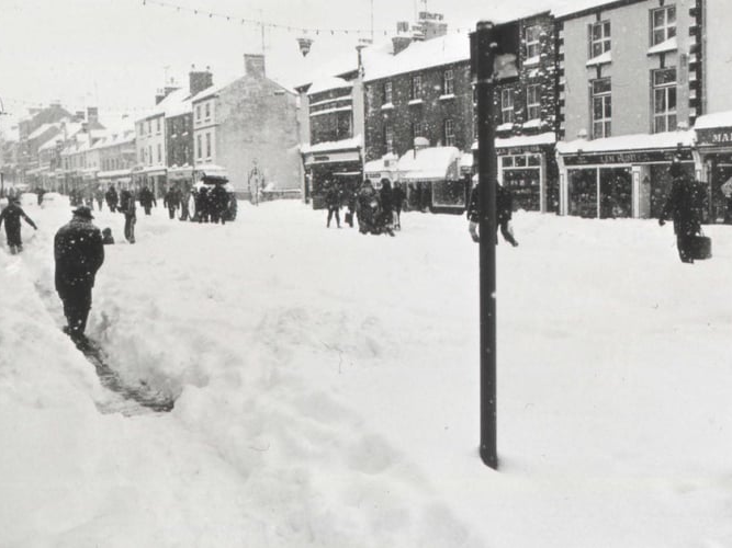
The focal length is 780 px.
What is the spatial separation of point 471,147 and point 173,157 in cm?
3609

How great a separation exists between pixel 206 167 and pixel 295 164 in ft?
21.4

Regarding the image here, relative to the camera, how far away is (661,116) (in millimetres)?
27257

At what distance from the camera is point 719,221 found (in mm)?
24492

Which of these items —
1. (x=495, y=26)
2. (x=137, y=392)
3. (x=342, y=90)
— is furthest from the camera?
(x=342, y=90)

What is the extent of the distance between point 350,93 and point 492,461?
4223cm

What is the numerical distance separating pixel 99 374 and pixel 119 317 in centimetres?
221

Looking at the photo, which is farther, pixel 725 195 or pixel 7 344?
pixel 725 195

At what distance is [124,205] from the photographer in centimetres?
2251

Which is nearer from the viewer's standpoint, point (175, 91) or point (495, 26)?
point (495, 26)

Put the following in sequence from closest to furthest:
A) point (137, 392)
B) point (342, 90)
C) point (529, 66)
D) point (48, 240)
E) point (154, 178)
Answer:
point (137, 392), point (48, 240), point (529, 66), point (342, 90), point (154, 178)

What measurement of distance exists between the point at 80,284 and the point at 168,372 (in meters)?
2.74

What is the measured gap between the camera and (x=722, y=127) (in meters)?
23.8

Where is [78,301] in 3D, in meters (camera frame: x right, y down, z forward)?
(-3.53, 0.34, 9.58)

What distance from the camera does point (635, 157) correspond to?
27522 mm

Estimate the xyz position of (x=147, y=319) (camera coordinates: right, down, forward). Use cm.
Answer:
(-268, 56, 957)

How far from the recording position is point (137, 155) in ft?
244

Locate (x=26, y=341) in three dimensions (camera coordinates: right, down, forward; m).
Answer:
(-3.32, 0.66, 7.63)

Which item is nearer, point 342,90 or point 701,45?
point 701,45

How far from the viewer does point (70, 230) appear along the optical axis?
947 cm

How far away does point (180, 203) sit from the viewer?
112 feet

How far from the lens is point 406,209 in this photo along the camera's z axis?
127 feet

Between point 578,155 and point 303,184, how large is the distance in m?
24.8
